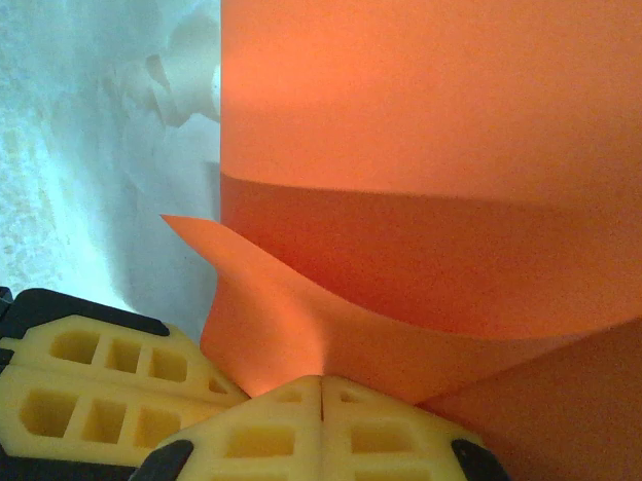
If you measured from the camera, would the spot at x=87, y=198 or the spot at x=145, y=362 be closer?
a) the spot at x=145, y=362
b) the spot at x=87, y=198
Answer: a
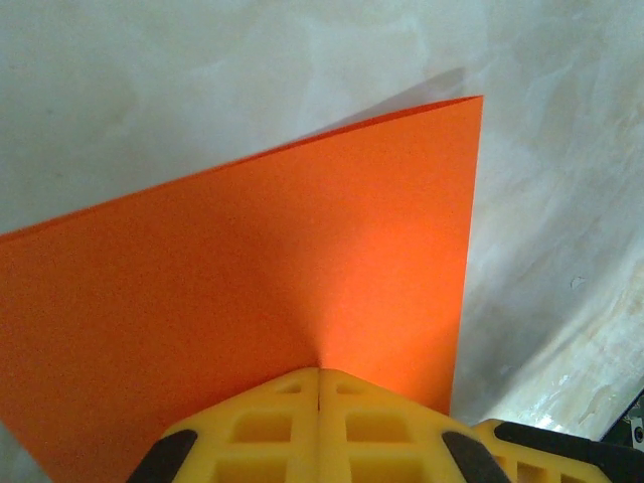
If you measured from the camera, would the spot at x=496, y=366 or the spot at x=340, y=401 be closer?
a) the spot at x=496, y=366
b) the spot at x=340, y=401
Answer: b
